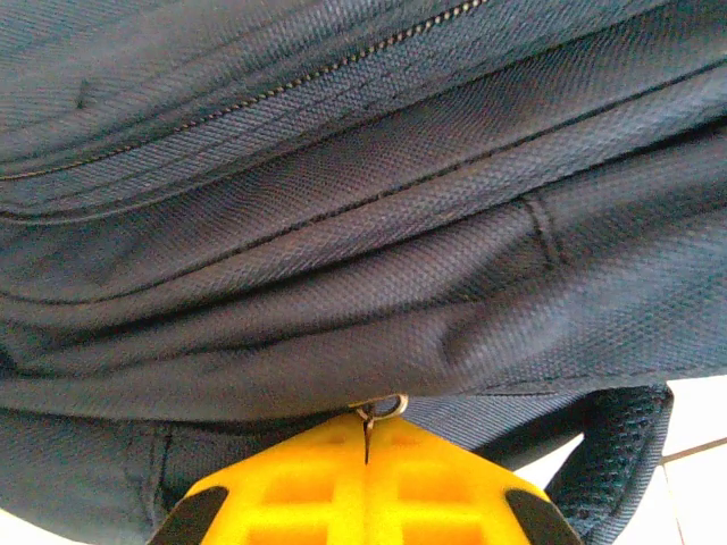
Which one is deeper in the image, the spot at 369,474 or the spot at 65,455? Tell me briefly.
The spot at 65,455.

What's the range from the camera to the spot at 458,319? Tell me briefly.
Close to 3.3 inches.

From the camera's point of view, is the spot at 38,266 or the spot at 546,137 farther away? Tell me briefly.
The spot at 38,266 lies farther out.

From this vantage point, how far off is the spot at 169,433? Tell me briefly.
Looks like 4.1 inches.

